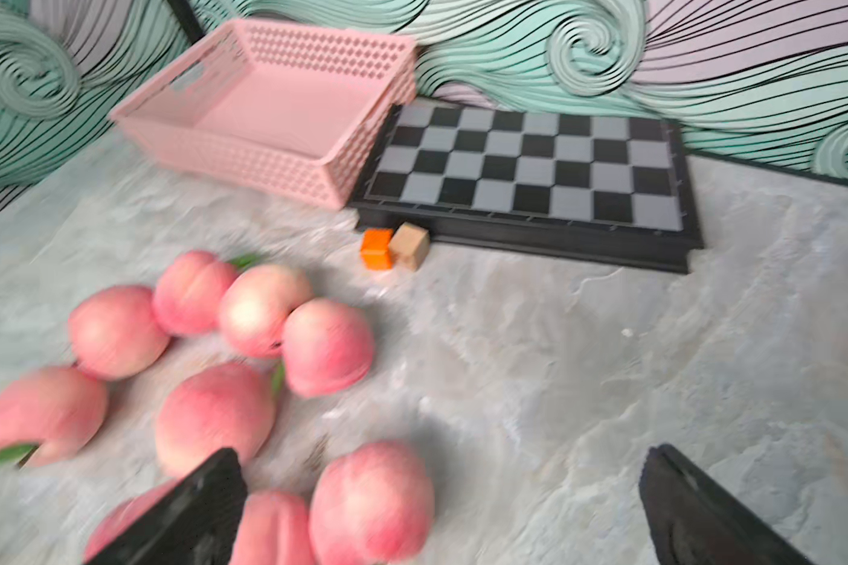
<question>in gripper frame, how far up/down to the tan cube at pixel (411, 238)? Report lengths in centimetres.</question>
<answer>Down: 10.2 centimetres</answer>
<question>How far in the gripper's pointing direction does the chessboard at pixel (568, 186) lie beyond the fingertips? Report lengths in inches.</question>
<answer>Around 13.6 inches</answer>
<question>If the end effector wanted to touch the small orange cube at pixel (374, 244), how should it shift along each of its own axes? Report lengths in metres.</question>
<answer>Left: 0.066 metres, down: 0.107 metres, forward: 0.312 metres</answer>
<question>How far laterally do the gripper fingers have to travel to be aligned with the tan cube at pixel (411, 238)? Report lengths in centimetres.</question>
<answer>Left: 2.9 centimetres</answer>
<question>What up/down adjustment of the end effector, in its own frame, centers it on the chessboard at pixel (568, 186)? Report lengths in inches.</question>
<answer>Down: 2.3 inches</answer>
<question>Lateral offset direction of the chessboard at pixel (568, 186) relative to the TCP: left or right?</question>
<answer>Right</answer>
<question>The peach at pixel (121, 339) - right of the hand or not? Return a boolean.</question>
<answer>False</answer>
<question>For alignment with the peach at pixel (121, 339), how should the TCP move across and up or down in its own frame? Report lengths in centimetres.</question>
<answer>Left: 27.8 centimetres, down: 14.6 centimetres</answer>
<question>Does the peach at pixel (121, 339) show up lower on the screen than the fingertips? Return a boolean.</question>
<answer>False</answer>
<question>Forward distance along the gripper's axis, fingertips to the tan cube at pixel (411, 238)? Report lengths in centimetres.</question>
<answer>Around 31.3 centimetres</answer>
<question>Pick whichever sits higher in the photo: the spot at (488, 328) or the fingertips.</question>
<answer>The spot at (488, 328)</answer>
